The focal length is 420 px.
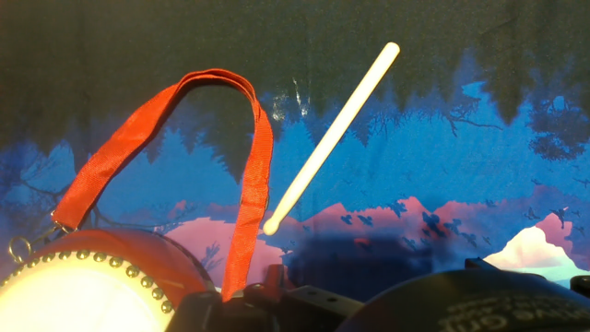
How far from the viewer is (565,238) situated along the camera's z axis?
425 millimetres

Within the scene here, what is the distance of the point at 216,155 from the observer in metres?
0.425

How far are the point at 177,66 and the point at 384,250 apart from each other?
0.921 feet

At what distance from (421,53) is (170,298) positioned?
32.6 centimetres

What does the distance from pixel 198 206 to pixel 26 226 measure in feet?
0.583

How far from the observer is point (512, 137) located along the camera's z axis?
423 millimetres

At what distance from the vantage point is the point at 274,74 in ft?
1.384

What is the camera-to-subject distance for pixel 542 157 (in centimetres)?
42.3

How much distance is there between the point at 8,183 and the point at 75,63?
0.141 meters

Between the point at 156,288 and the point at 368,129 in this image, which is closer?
the point at 156,288

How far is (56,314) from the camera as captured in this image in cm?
30.9

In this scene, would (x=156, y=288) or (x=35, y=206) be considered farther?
(x=35, y=206)

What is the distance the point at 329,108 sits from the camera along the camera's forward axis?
423mm

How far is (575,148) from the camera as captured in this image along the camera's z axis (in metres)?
0.423

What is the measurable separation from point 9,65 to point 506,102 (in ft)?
1.651

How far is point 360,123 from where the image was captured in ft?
1.385

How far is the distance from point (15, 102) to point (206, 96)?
0.194 metres

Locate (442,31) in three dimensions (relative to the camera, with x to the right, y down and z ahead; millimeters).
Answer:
(143, -136, 420)

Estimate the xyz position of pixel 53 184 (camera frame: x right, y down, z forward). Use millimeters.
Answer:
(-251, 17, 426)

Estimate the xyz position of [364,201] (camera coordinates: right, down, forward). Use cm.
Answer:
(6.5, 3.4, 42.4)
